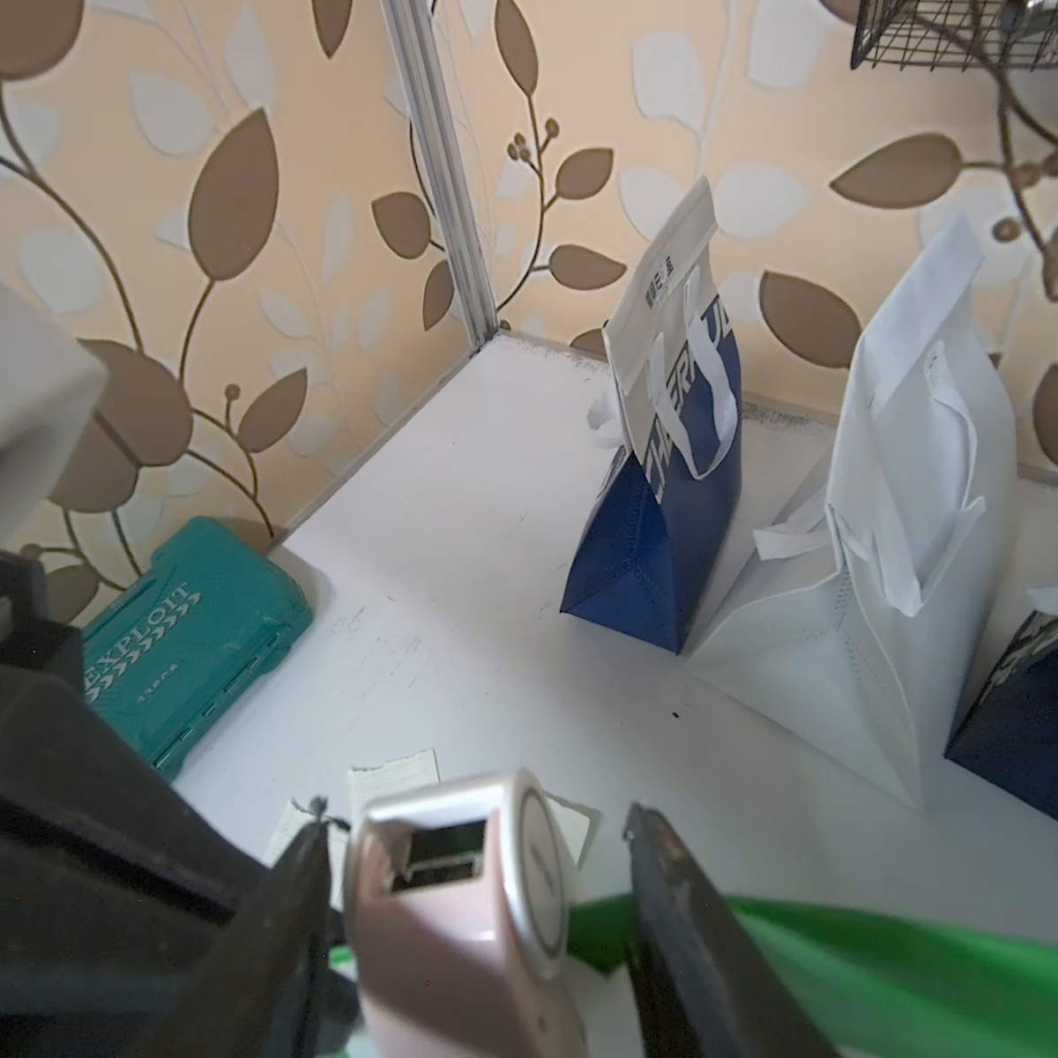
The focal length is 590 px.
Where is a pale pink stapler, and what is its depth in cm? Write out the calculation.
Location: (462, 872)
Opposite edges: (346, 926), (568, 912)
Size in pixels = √((568 - 346)² + (926 - 912)²) = 222 px
Real size ≈ 3.4 cm
Depth = focal length · real size / size in pixels = 590 · 3.4 / 222 = 9.0 cm
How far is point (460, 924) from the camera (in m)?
0.085
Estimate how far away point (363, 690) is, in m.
0.532
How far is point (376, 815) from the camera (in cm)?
9.7
